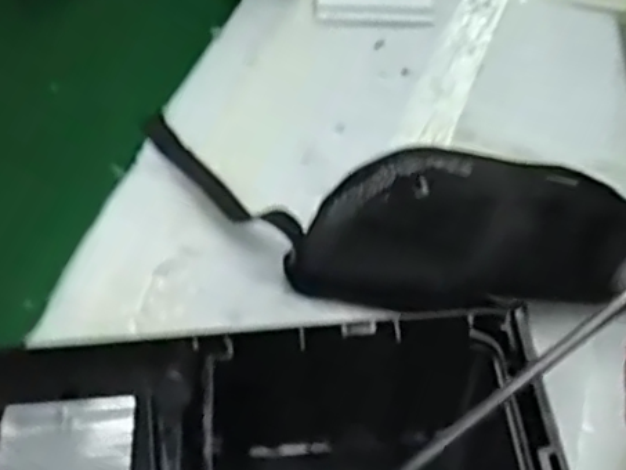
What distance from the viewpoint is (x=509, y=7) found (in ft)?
3.313

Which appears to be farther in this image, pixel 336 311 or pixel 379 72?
pixel 379 72

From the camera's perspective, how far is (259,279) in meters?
0.664

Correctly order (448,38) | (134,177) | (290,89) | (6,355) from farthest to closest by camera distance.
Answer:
(448,38)
(290,89)
(134,177)
(6,355)

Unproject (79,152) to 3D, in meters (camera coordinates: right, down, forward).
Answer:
(-0.241, -0.085, 0.890)

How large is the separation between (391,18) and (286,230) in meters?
0.393

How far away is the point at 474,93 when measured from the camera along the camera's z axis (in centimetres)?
92.9

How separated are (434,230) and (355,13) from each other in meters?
0.402

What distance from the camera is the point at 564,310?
25.54 inches

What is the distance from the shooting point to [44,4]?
886mm

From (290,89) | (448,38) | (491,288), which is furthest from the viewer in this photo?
(448,38)

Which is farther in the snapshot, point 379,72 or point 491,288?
point 379,72

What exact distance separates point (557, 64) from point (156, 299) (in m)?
0.552

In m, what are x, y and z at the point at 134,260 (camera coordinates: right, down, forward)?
(-0.139, 0.020, 0.670)

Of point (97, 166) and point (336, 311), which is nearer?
point (336, 311)

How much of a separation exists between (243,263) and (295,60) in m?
0.284

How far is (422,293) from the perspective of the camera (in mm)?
645

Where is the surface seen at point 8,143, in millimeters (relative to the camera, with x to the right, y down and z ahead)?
(-312, -94, 886)

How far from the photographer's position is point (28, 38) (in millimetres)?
854

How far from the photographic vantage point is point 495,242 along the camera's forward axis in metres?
0.633

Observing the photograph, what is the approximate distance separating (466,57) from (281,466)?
0.527 m

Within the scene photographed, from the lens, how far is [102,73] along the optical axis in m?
0.879

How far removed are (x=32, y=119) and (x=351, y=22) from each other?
355 mm
